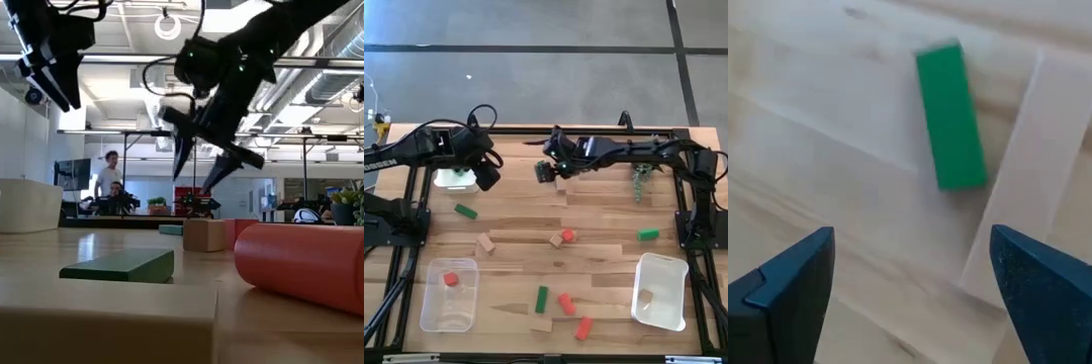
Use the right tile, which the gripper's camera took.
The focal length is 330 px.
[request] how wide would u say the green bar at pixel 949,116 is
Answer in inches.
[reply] 1.0 inches
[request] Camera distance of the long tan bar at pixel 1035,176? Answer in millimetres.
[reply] 154 millimetres
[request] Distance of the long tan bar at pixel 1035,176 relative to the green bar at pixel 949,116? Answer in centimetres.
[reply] 5.1 centimetres
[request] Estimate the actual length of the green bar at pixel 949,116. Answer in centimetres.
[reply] 7.5 centimetres
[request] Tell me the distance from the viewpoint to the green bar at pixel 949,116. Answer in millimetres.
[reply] 169 millimetres
